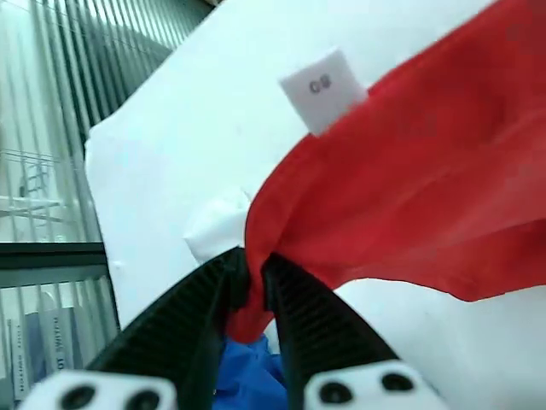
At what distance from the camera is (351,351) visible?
85 mm

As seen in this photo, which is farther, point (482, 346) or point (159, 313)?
point (482, 346)

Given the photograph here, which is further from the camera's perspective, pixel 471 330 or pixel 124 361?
pixel 471 330

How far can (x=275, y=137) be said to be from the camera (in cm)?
41.3

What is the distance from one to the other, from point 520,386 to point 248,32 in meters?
0.423

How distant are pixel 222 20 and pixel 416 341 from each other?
413 millimetres

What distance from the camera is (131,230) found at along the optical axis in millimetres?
540

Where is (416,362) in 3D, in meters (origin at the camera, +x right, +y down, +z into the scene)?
(0.117, 0.128, 0.315)

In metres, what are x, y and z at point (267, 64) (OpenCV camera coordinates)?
(-0.006, -0.155, 0.427)

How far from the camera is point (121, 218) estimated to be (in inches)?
21.93

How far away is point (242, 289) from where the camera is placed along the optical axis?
0.124m

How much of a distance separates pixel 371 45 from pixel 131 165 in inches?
14.30

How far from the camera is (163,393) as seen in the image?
0.071 meters

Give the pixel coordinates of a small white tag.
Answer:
(324, 88)

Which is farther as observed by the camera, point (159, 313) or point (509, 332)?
point (509, 332)

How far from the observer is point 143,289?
0.515 m

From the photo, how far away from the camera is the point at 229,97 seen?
45.7cm

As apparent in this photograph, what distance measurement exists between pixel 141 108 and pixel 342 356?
538 mm
